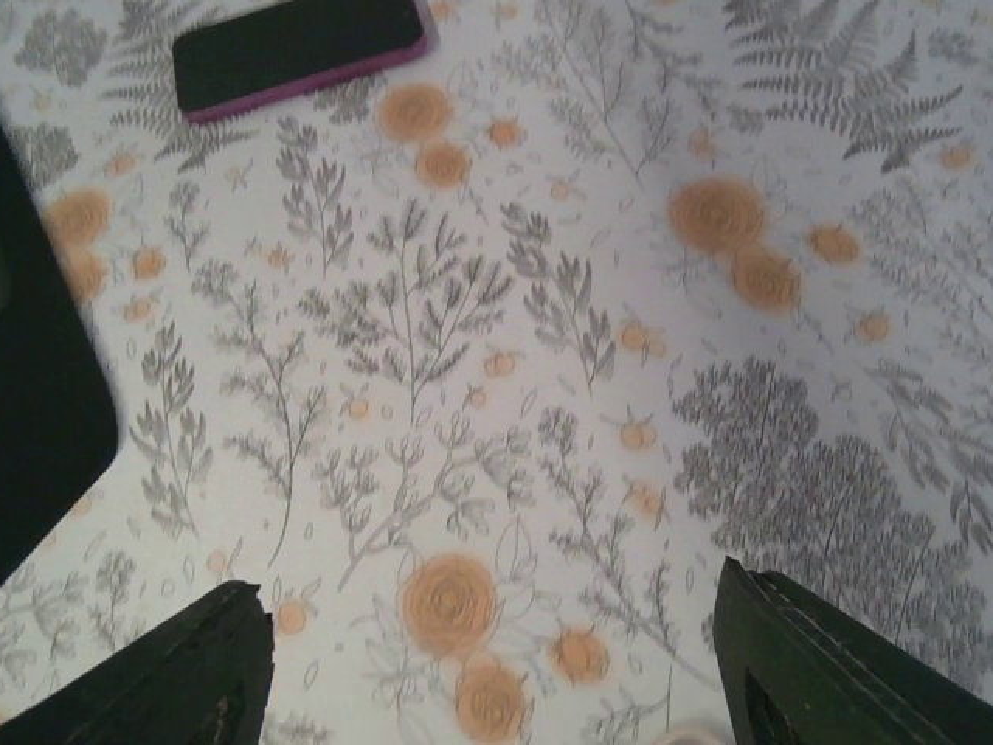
I'm aiming for the phone at (303,45): left or right from here?
Options: right | left
left
Question for the scene: gripper goes 6 inches ahead in its facing direction — is the phone at (303,45) still beyond it?
Options: No | Yes
Yes
Relative to the claw's center line in the wrist camera, how far up or down is the phone at (303,45)?
Options: 3.2 inches up | 3.2 inches down
3.2 inches up
